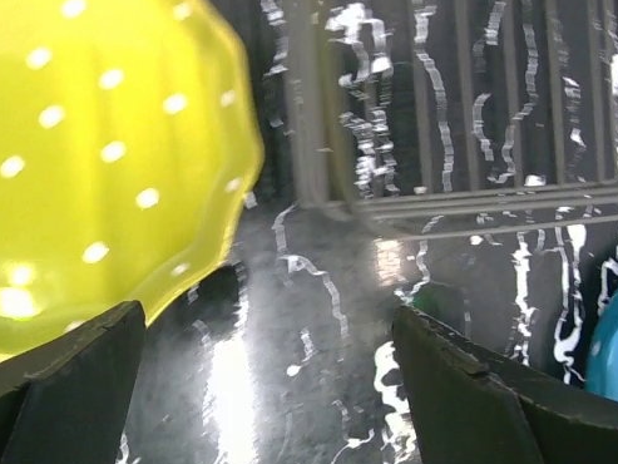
What depth would a depth sensor at the camera report for the point at (307, 97)?
Options: 267 mm | 67 mm | 134 mm
267 mm
How much distance lies between the rack seen at (474, 89) and the plate seen at (36, 138), point to point?
Options: 244 mm | 128 mm
244 mm
need distance the point at (168, 45) to the point at (87, 241)
Options: 22 mm | 211 mm | 47 mm | 100 mm
100 mm
Roughly how far is the point at (307, 97) from the point at (359, 291) in the actual scene?
Options: 202 mm | 110 mm
110 mm
So which is further, the point at (359, 291) or the plate seen at (36, 138)?
Options: the plate seen at (36, 138) | the point at (359, 291)
the point at (359, 291)
What's the range from the camera to the point at (230, 248)?
Options: 173 mm | 252 mm
252 mm
